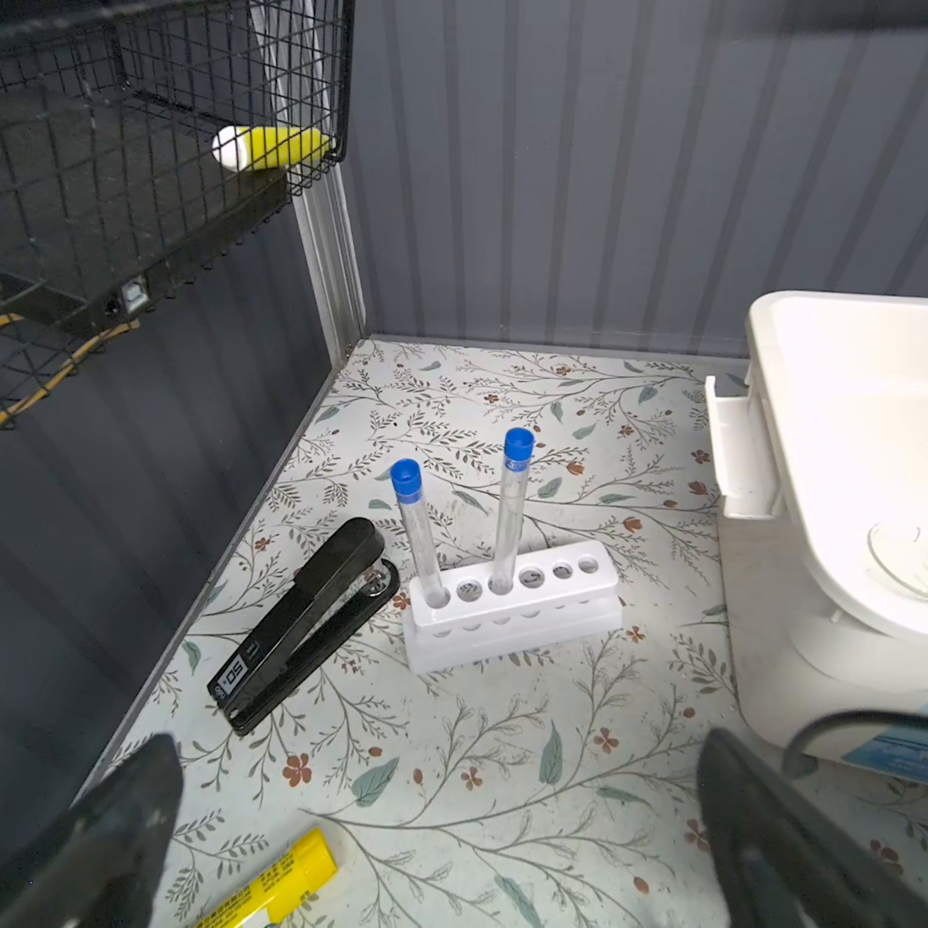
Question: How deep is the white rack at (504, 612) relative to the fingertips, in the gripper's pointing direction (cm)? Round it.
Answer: around 20 cm

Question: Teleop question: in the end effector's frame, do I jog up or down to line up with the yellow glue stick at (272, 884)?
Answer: down

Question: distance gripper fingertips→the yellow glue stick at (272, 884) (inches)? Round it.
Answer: around 10 in

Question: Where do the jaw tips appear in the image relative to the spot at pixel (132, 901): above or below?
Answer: above

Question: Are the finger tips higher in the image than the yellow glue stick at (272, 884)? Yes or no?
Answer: yes

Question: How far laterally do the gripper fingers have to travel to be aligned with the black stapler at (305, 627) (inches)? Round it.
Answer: 3 in left

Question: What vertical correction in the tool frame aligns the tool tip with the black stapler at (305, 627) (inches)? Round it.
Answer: 6 in down

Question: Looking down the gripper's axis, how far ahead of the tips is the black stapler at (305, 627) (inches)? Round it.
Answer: around 8 in

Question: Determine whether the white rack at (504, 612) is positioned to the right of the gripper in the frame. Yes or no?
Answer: yes

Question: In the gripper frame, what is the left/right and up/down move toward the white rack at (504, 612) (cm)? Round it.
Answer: 5 cm right / 15 cm down

